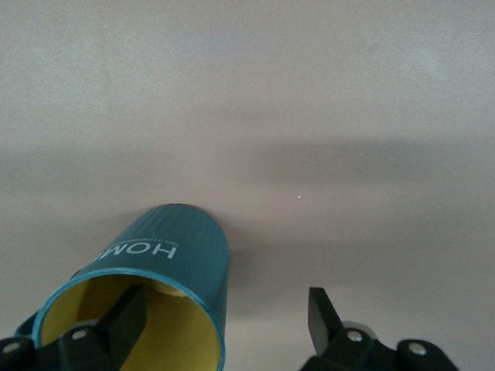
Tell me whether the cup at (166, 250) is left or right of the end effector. left
